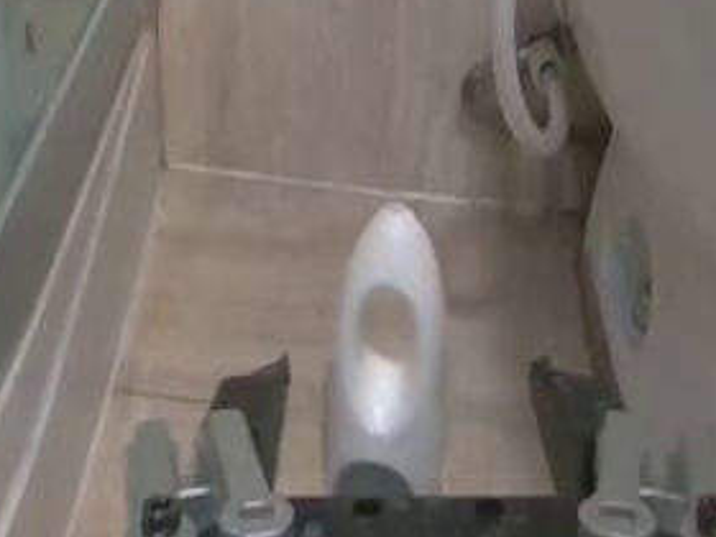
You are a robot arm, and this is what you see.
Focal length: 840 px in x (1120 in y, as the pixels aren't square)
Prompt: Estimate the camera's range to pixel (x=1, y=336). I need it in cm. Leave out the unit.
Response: 50

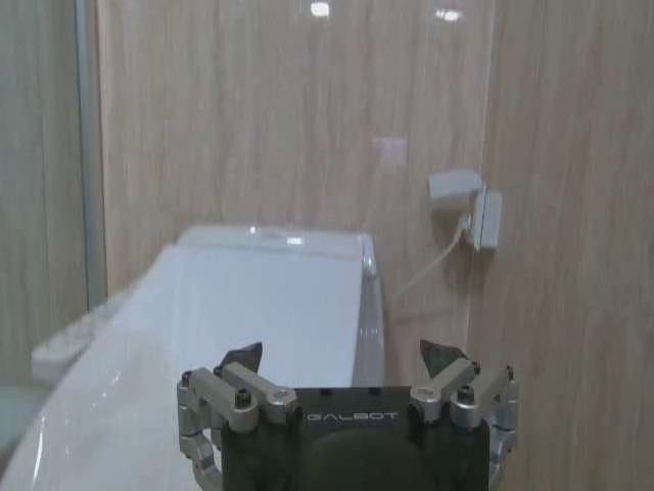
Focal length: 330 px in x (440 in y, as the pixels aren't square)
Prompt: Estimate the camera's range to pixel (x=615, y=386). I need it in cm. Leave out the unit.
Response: 38

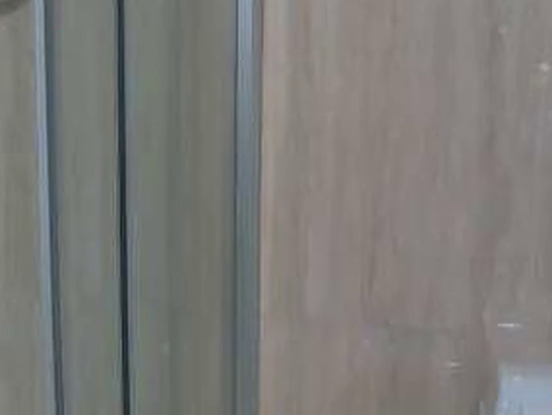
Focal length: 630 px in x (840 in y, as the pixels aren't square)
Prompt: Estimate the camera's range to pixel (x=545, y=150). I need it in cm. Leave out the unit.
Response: 92

